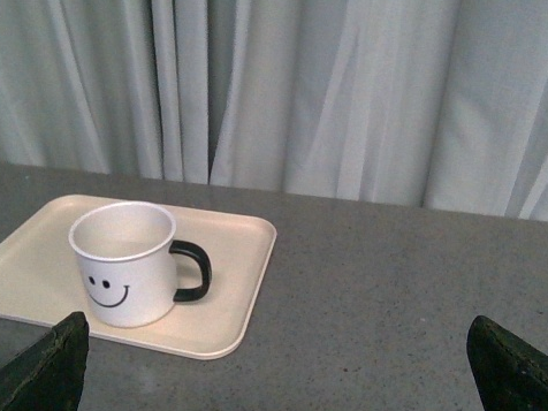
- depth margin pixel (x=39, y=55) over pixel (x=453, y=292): 15.6 cm.
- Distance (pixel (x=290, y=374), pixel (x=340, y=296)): 11.4 cm.
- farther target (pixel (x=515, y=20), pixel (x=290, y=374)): Pixel (x=515, y=20).
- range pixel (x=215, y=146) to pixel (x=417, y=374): 40.7 cm.
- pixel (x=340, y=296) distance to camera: 46.7 cm.
